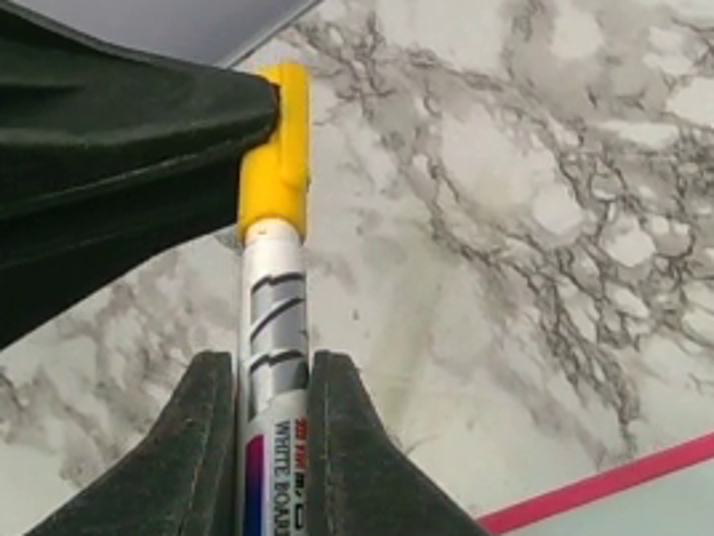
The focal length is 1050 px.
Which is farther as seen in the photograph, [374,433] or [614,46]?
[614,46]

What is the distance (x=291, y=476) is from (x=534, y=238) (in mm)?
425

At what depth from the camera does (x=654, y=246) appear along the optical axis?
1.666ft

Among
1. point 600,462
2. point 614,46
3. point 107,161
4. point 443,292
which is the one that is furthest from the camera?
point 614,46

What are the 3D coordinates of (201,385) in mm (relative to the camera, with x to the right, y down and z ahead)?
(-19, 14, 127)

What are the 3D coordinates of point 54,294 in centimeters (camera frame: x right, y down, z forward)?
(-5.5, 0.5, 18.7)

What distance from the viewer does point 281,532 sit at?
0.376ft

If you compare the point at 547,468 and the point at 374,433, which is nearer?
the point at 374,433

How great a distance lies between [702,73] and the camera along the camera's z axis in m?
0.559

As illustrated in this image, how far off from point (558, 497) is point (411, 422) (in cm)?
21.7

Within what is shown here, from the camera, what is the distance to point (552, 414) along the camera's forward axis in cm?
47.4

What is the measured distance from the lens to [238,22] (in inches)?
28.87

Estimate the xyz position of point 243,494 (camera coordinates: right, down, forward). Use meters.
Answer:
(-0.013, 0.026, 0.119)

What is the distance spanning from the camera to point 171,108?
17.7cm

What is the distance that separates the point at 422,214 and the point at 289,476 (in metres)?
0.448

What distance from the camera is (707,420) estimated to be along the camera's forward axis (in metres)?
0.451

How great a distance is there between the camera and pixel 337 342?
0.533m

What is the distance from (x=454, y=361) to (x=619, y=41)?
0.715 feet

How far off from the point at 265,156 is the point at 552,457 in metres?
0.324

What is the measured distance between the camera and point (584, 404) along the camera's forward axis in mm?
472

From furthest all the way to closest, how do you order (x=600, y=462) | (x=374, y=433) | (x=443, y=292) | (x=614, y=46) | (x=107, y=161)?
(x=614, y=46) → (x=443, y=292) → (x=600, y=462) → (x=107, y=161) → (x=374, y=433)

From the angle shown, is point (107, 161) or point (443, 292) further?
point (443, 292)

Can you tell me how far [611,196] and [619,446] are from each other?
13.8 cm
